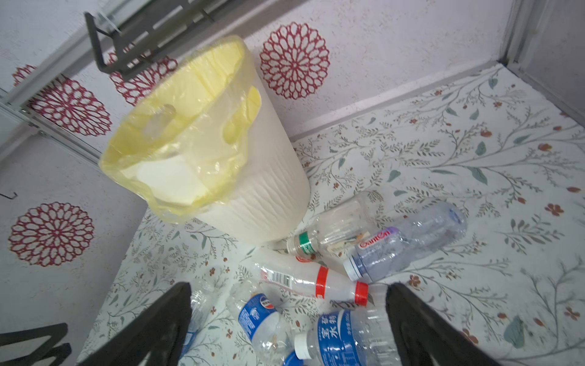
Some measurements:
- From point <440, 305>, how far is point <492, 351> (centimeters)?
- Around 5.8 centimeters.
- What is the true 3D distance from point <111, 99> to point <292, 93> (centimeters)?
- Close to 50.7 centimeters.
- Point <111, 99> vs point <440, 305>: is the first one farther from the camera? Return a boolean.
- true
- Tell me how far into the scene point <292, 93> sits, measured from the camera. I need it in centimeters.
- Depth: 56.0 centimeters.
- Looking at this photo, what's the depth of point <193, 324> (centimeters)?
- I'd say 42.5 centimeters.
- Find the depth of point <492, 351>. I need it in centimeters.
- Depth: 24.0 centimeters.
- Find the distance between point <232, 250> and point <193, 324>. I need it in centimeters.
- I get 15.5 centimeters.
- Tell me the distance from the camera to point <124, 322>. I need it in centimeters.
- The depth is 50.8 centimeters.
